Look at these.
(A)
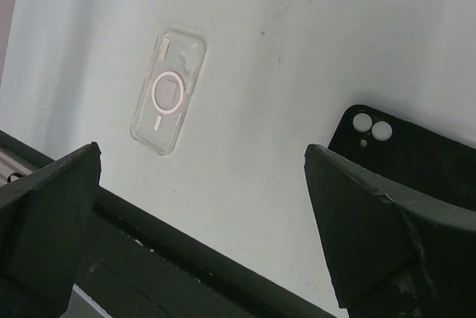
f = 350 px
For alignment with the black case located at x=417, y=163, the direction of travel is right.
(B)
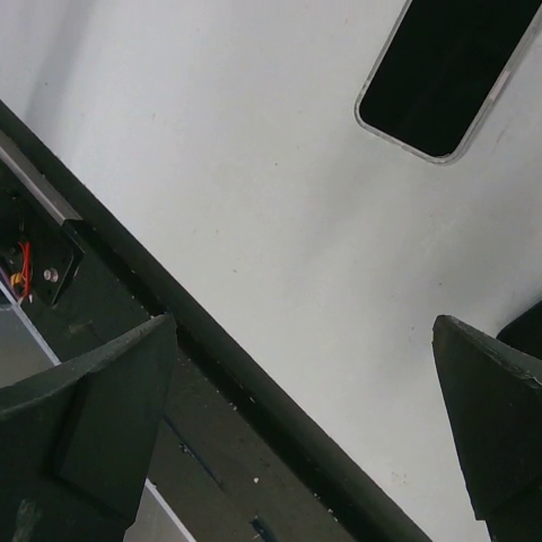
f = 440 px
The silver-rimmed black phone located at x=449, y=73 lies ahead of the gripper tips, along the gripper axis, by 7 inches.
